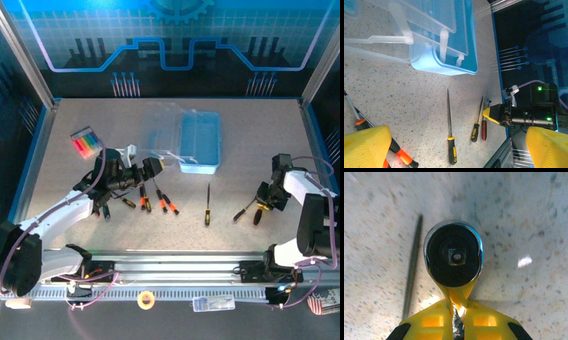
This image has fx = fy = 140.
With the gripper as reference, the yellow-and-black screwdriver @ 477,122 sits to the right.
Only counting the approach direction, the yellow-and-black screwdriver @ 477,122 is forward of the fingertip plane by 0.257 m.
